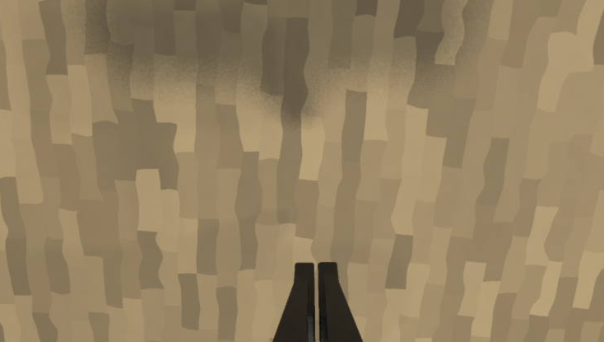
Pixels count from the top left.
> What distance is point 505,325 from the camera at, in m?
0.273 metres
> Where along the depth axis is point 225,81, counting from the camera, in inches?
9.3 inches
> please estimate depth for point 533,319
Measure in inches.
10.7 inches
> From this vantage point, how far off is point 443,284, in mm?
266 millimetres
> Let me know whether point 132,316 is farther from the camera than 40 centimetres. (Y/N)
N
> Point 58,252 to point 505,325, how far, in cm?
23.5 centimetres
